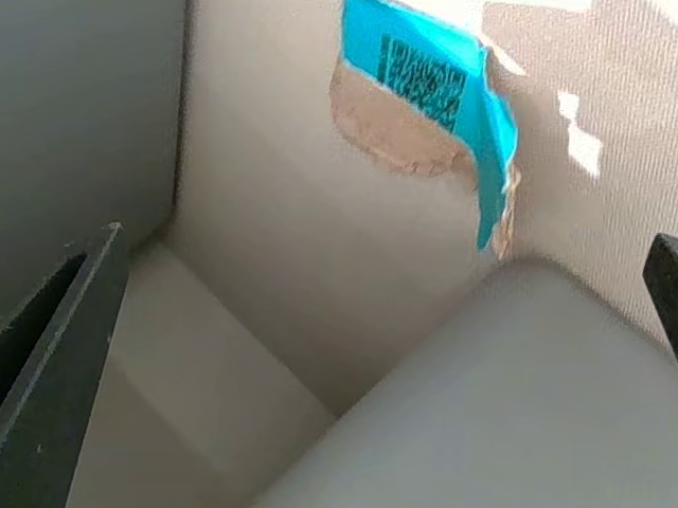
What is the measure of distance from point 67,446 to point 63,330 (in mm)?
17

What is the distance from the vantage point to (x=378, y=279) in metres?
0.41

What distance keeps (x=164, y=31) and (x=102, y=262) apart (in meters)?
0.28

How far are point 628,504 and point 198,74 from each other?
0.32 metres

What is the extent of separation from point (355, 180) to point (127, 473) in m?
0.32

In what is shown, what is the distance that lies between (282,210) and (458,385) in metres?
0.21

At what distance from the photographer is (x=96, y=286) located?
0.373 ft

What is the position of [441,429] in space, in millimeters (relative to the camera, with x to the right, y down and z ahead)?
(36, 63, 248)

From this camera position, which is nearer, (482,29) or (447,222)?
(482,29)

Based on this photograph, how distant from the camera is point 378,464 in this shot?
23.7 cm

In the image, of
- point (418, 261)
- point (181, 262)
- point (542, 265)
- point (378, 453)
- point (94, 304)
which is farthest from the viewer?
point (181, 262)

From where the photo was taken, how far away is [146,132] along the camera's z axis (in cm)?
42.4

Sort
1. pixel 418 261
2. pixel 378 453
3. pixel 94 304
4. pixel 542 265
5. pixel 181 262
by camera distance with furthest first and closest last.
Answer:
pixel 181 262, pixel 418 261, pixel 542 265, pixel 378 453, pixel 94 304

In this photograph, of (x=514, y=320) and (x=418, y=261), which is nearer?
(x=514, y=320)

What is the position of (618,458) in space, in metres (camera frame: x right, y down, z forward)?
(0.103, 0.076, 0.254)

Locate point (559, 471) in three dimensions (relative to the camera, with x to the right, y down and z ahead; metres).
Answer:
(0.079, 0.078, 0.247)

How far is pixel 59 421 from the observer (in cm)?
9.7

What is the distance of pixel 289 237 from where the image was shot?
45.7 cm

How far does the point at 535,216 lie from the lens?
0.31 metres

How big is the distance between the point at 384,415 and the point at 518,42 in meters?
0.15

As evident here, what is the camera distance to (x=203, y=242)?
555mm

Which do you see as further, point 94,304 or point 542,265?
point 542,265

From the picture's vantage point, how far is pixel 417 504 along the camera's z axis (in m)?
0.23
